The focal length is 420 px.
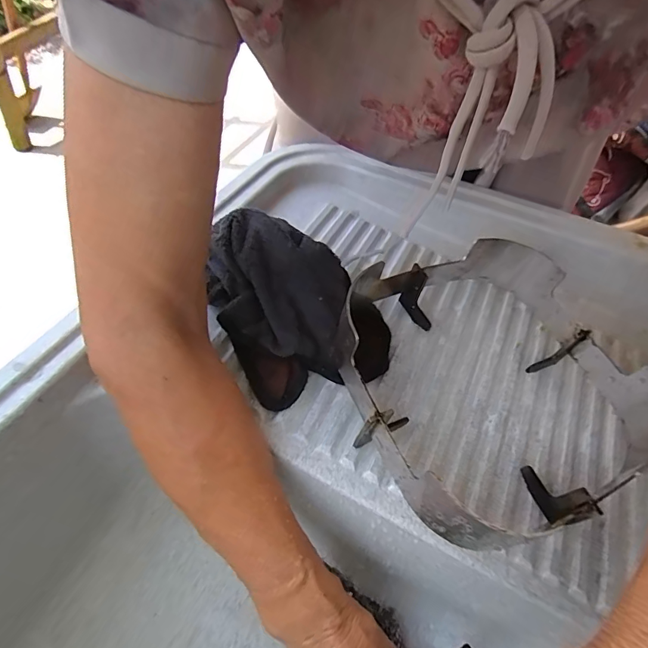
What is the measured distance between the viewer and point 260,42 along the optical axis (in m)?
0.18

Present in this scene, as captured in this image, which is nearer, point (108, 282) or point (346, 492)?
point (108, 282)

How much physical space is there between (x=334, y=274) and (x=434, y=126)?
12.7 centimetres

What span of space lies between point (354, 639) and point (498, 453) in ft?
0.53

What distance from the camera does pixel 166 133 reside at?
0.19m

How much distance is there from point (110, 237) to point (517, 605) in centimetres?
33.7

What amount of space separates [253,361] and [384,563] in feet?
0.64

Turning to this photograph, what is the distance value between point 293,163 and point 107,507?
37.3 centimetres

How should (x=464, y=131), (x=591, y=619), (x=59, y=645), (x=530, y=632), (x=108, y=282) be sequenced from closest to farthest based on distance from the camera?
(x=464, y=131), (x=108, y=282), (x=591, y=619), (x=530, y=632), (x=59, y=645)

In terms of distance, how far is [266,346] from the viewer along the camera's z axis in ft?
1.00

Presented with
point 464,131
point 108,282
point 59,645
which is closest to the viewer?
point 464,131

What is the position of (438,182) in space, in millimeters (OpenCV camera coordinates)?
(61, -75, 224)

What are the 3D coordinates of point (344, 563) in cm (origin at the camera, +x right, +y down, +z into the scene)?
(1.8, 20.4, 34.7)

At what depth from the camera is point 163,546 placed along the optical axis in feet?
1.22

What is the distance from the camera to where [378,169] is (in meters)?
0.46

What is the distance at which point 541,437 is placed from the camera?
32.8cm

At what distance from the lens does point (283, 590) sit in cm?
25.9

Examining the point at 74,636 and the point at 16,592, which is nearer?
the point at 16,592

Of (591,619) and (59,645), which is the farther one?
(59,645)

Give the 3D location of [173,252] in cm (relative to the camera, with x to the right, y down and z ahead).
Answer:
(-7.8, -3.7, 22.1)

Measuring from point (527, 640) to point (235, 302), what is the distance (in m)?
0.34

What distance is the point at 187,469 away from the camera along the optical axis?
0.24m

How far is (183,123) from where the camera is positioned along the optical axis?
7.61 inches
